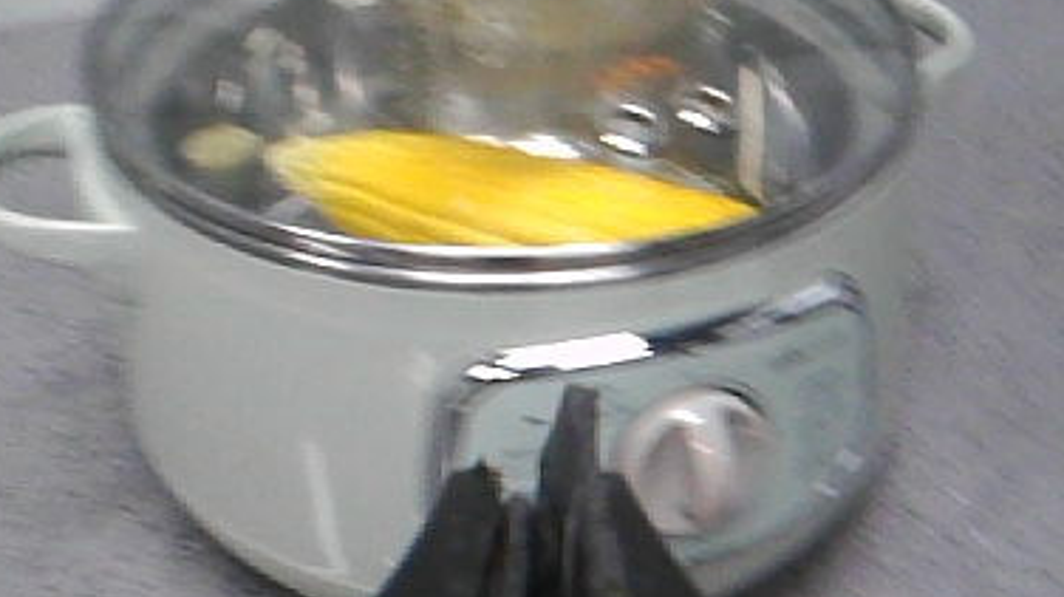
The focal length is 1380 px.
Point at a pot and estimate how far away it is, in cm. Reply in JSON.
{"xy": [318, 366], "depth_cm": 32.7}
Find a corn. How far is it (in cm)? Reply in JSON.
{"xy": [383, 182], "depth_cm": 44.2}
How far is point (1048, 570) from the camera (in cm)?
41.8
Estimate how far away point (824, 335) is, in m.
0.342
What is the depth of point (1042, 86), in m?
0.680
